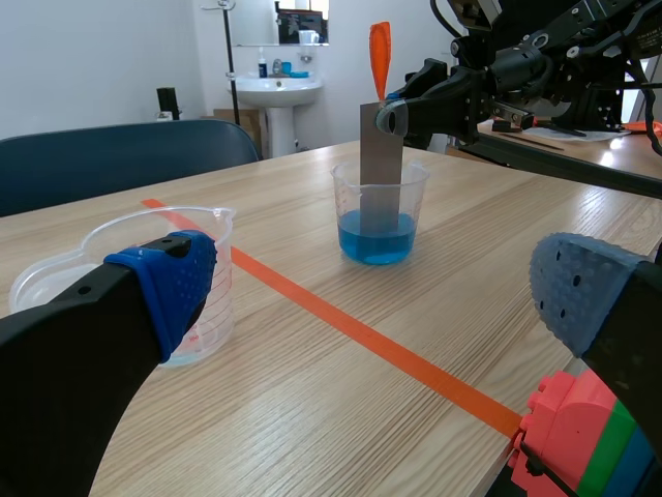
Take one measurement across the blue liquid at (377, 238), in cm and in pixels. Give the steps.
True size: about 7.2 cm
Edge pixels: (339, 236), (413, 240)
Size in pixels = sqrt((413 - 339)^2 + (240 - 236)^2) = 74 px
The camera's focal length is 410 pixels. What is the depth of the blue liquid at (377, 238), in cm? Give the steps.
Depth = focal length * true size / size in pixels = 410 * 7.2 / 74 = 39.9 cm
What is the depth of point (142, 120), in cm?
221.7
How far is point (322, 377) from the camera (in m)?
0.269
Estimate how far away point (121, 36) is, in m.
1.995
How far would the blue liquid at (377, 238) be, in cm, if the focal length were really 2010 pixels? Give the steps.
Depth = focal length * true size / size in pixels = 2010 * 7.2 / 74 = 195.6 cm
